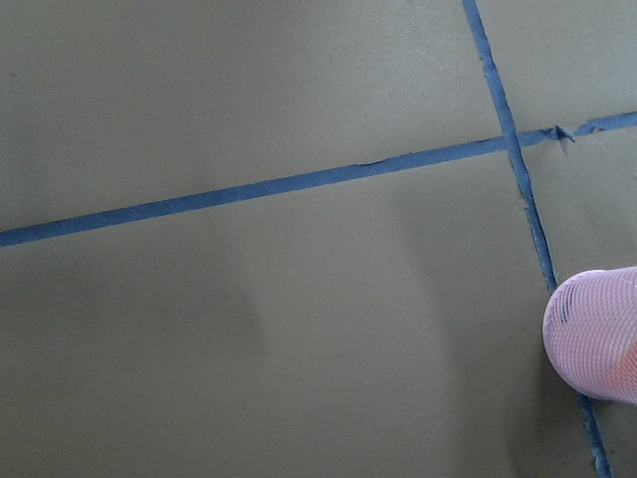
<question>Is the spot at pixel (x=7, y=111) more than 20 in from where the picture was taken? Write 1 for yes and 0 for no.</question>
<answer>0</answer>
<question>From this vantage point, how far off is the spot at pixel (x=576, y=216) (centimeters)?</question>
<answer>31.4 cm</answer>
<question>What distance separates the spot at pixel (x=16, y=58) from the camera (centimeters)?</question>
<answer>31.2 cm</answer>
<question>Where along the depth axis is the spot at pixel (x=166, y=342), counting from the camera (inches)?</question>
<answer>11.3 in</answer>
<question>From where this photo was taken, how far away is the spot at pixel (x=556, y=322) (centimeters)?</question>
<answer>29.0 cm</answer>
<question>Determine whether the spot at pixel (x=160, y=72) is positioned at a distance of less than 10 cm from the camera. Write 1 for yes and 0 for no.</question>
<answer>0</answer>
